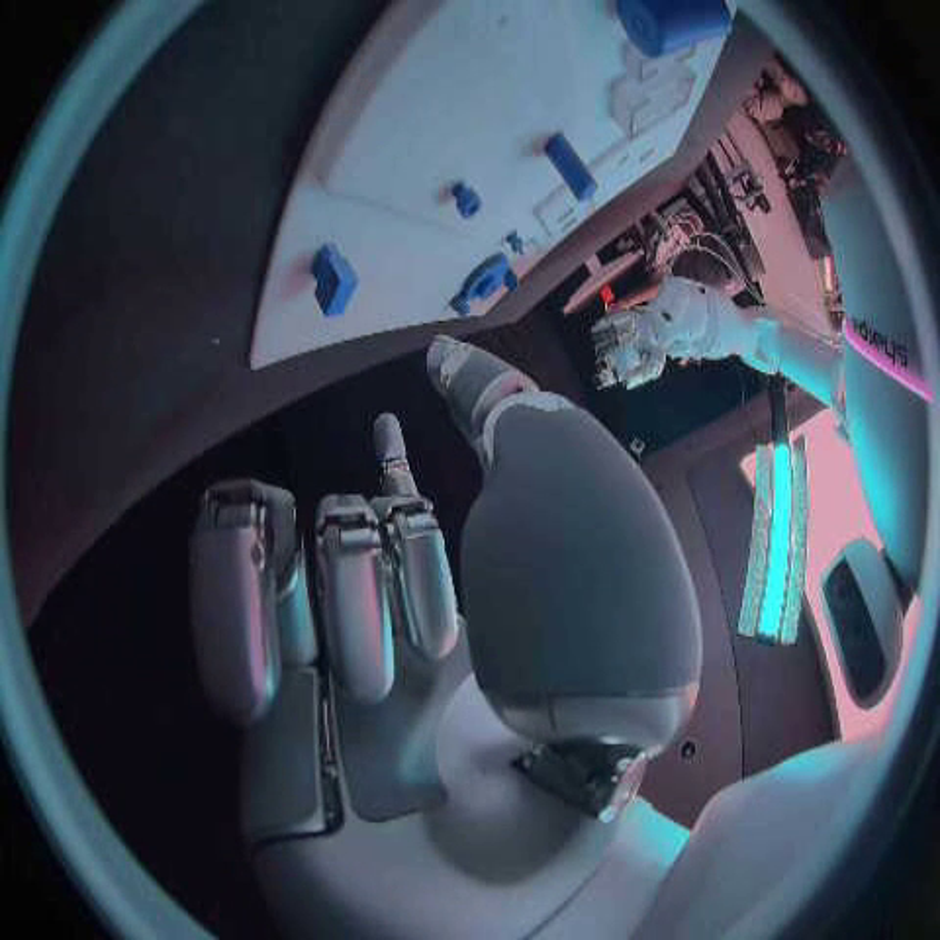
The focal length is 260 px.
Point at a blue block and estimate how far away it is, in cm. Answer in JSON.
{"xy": [337, 282], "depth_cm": 10.2}
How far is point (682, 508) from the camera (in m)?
1.920
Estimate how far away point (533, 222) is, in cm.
22.7
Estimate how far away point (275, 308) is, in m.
0.115
